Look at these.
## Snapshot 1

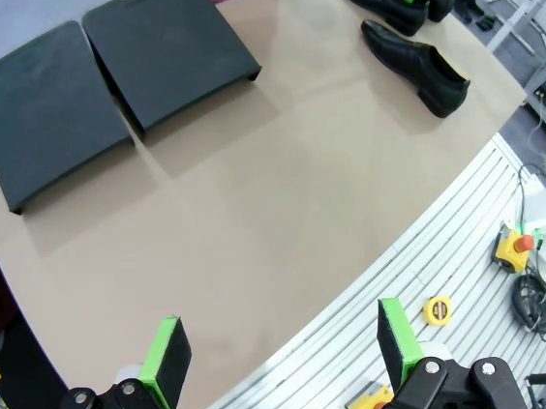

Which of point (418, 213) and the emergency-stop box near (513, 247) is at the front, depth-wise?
point (418, 213)

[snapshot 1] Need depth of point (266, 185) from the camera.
around 54.3 centimeters

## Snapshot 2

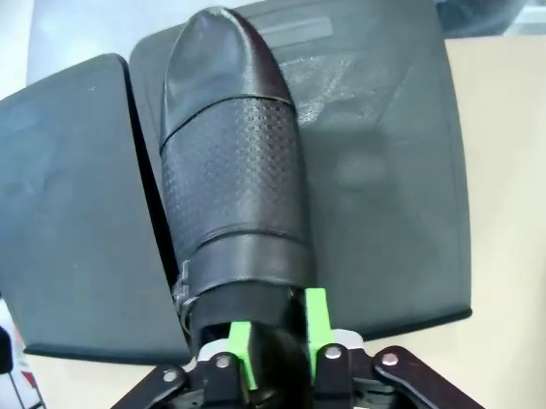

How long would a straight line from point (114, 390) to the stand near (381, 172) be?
around 37.3 centimeters

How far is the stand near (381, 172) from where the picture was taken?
around 22.2 centimeters

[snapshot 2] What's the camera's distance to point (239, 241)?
around 15.5 centimeters

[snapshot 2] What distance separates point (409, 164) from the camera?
around 21.9 centimeters

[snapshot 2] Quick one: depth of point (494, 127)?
around 29.2 centimeters

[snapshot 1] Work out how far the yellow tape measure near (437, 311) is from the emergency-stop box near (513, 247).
around 25.0 centimeters

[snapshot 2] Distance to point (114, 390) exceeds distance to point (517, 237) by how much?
around 5.7 centimeters

